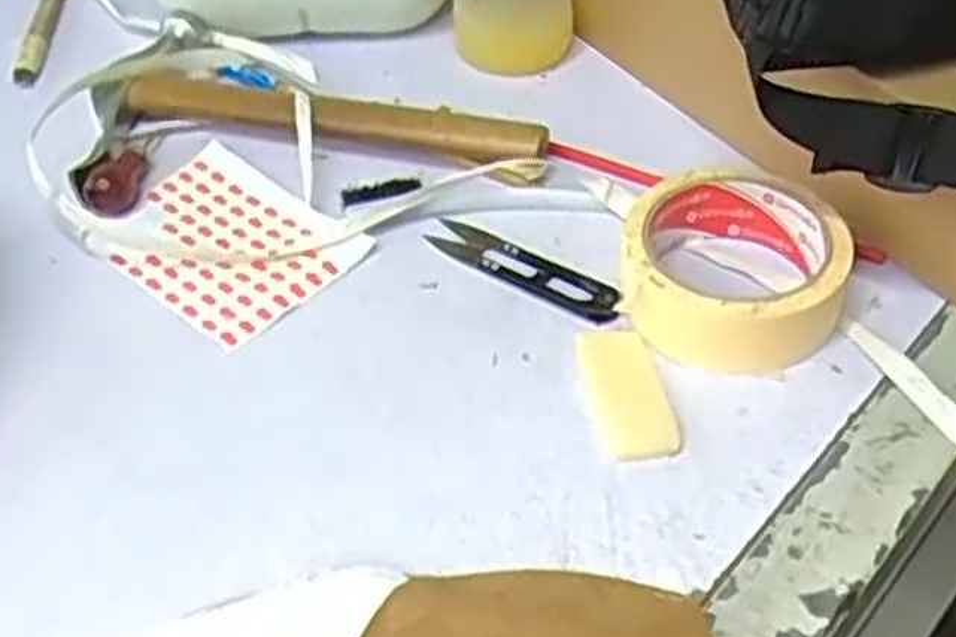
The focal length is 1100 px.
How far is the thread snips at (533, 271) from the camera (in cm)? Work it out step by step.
Edges: (431, 235), (615, 320)
Actual size ≈ 9.1 cm
Size in pixels = √((615 − 431)² + (320 − 235)²) = 203 px
Depth = focal length × actual size / size in pixels = 1100 × 9.1 / 203 = 49.3 cm
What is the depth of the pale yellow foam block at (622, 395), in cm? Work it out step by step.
Edges: (600, 328), (651, 459)
Actual size ≈ 5.7 cm
Size in pixels = √((651 − 600)² + (459 − 328)²) = 141 px
Depth = focal length × actual size / size in pixels = 1100 × 5.7 / 141 = 44.5 cm
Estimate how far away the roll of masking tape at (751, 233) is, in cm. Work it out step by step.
Edges: (619, 268), (852, 268)
Actual size ≈ 10.0 cm
Size in pixels = 852 − 619 = 233 px
Depth = focal length × actual size / size in pixels = 1100 × 10.0 / 233 = 47.2 cm
